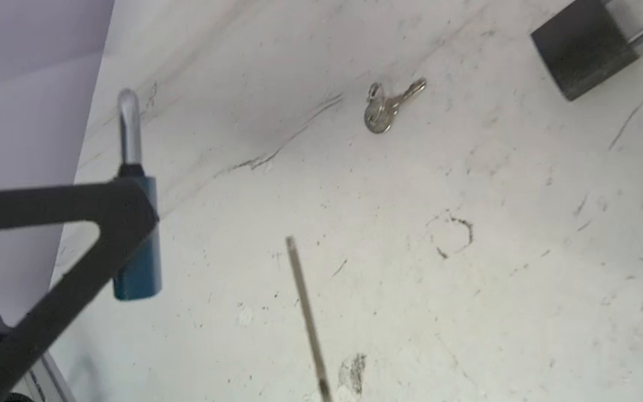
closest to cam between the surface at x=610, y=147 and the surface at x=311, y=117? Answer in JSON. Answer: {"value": "surface at x=610, y=147"}
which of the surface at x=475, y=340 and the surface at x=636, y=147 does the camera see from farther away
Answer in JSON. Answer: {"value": "surface at x=475, y=340"}
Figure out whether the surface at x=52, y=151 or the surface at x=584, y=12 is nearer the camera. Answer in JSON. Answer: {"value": "surface at x=584, y=12"}
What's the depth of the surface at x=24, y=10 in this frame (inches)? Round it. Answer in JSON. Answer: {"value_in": 24}
